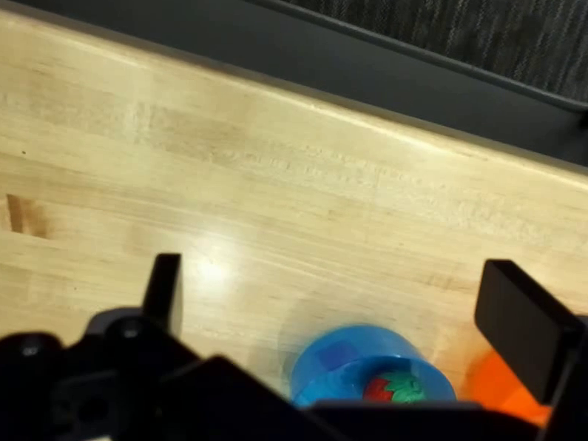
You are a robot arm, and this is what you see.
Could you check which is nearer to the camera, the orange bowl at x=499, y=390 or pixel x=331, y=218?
Pixel x=331, y=218.
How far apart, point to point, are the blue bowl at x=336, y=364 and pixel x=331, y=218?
Roughly 9.9 cm.
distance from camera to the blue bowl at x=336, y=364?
Roughly 36.9 cm.
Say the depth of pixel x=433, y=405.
Roughly 10.0 cm.
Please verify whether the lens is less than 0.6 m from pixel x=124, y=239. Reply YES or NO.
YES.
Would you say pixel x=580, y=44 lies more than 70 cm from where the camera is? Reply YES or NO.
YES.
